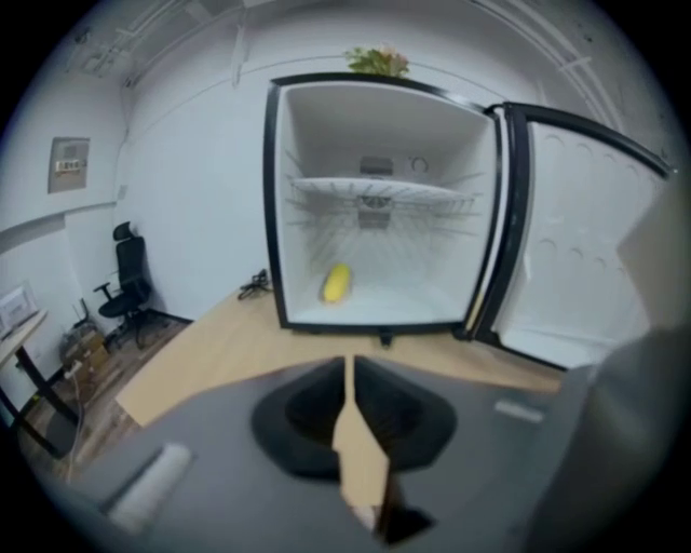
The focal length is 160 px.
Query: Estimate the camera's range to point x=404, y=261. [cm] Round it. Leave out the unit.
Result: 47
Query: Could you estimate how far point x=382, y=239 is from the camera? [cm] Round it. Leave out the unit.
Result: 45
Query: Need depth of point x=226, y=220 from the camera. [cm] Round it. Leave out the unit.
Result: 77
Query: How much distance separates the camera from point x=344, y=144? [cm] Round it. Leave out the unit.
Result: 34
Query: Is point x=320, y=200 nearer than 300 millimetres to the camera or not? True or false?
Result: false
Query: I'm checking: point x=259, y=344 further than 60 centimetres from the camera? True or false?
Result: false
